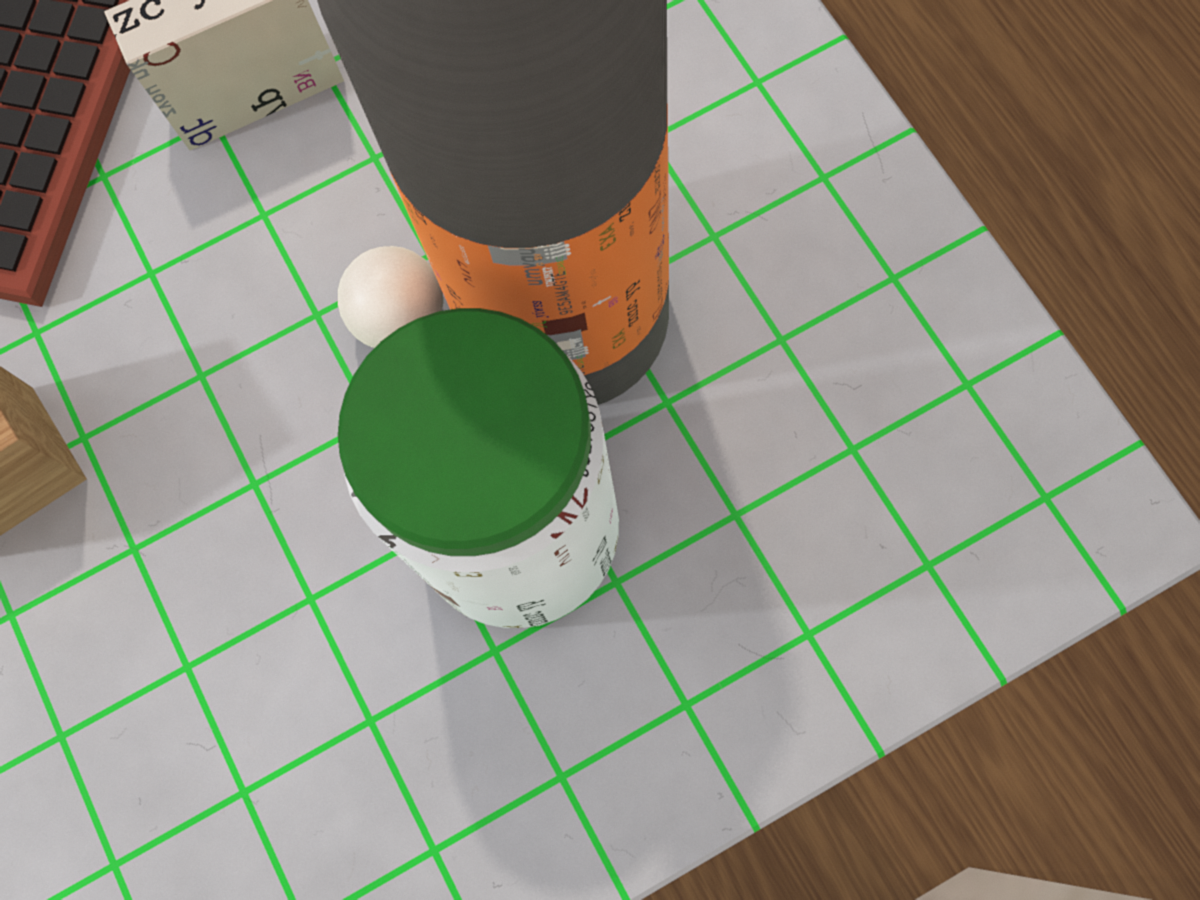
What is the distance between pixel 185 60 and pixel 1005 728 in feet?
3.75

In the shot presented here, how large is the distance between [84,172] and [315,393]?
0.15 meters

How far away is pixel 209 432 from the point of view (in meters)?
0.52

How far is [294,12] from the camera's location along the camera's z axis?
0.51 meters

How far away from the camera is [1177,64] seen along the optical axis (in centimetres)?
157.1

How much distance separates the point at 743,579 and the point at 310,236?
240 mm

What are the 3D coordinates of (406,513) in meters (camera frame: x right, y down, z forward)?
(-0.056, 0.018, 0.359)

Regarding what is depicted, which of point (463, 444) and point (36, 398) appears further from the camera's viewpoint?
point (36, 398)

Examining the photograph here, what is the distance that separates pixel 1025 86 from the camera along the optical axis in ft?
5.16

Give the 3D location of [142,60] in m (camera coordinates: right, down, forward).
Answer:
(-0.183, -0.156, 0.498)

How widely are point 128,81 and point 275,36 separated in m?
0.10

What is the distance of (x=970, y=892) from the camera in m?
1.18

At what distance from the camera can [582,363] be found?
0.47 m

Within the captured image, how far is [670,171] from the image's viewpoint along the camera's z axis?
0.55 meters

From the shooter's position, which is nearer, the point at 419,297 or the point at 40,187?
the point at 419,297

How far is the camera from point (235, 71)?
528 millimetres

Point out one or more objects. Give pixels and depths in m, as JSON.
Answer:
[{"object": "ball", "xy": [386, 292], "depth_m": 0.490}]

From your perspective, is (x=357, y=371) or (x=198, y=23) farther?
(x=198, y=23)
